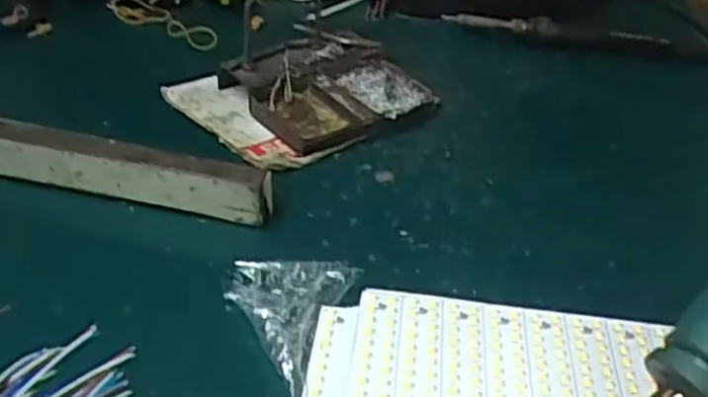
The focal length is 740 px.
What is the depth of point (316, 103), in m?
0.480
